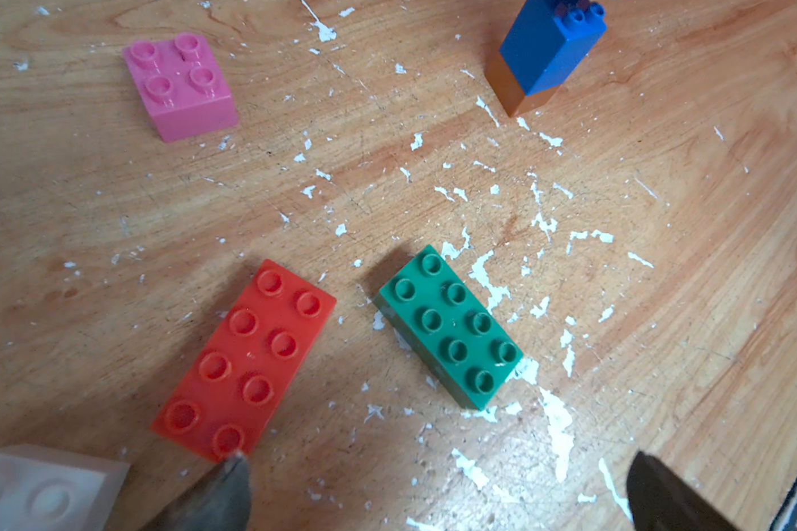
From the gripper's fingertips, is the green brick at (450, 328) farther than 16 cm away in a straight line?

No

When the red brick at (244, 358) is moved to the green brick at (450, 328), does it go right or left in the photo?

right

